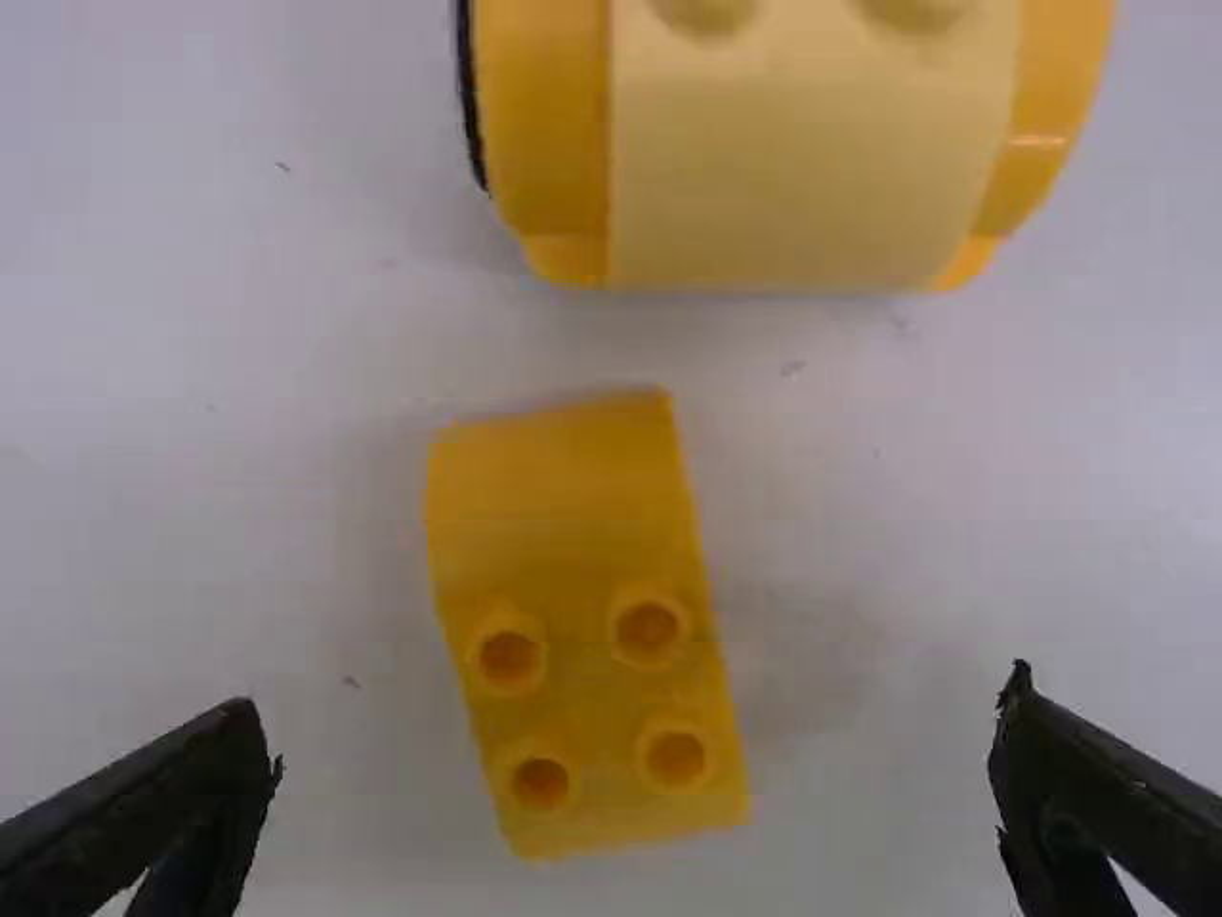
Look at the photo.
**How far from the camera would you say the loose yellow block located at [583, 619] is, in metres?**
0.087 metres

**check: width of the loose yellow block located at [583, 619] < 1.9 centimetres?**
No

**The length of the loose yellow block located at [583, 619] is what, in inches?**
2.3 inches

